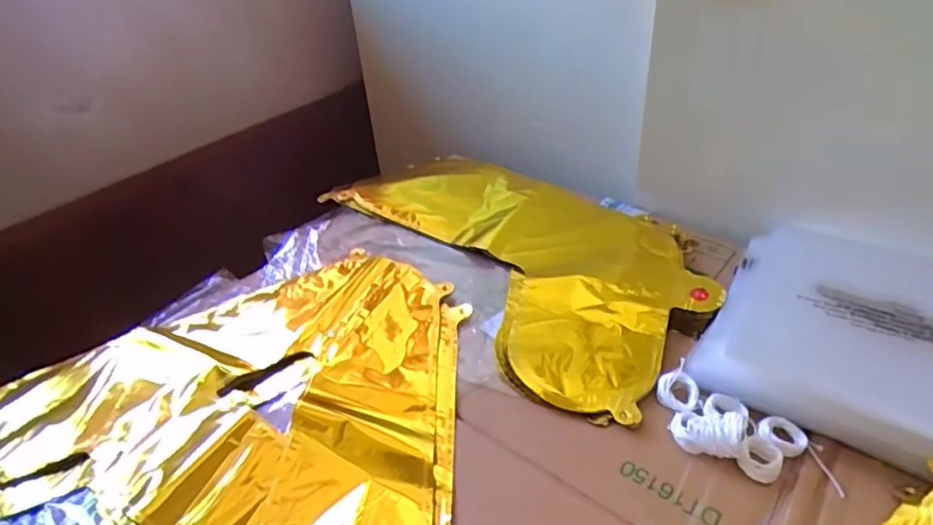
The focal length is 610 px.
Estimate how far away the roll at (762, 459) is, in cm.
38.3
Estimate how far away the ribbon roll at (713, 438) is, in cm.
39.1
